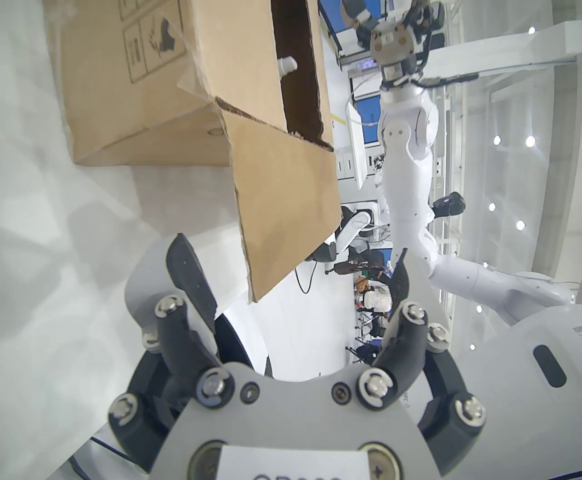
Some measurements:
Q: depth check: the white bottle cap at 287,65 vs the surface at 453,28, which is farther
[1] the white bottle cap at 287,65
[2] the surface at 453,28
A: [2] the surface at 453,28
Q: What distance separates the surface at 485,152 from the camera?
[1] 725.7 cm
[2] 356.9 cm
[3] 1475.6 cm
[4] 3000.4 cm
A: [1] 725.7 cm
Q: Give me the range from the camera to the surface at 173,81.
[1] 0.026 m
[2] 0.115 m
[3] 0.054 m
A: [2] 0.115 m
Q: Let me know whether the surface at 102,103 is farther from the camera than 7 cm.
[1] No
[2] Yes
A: [2] Yes
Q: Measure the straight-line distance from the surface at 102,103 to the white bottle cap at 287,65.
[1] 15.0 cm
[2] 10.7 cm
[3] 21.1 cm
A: [3] 21.1 cm
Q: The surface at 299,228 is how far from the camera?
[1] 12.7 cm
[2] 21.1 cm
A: [2] 21.1 cm
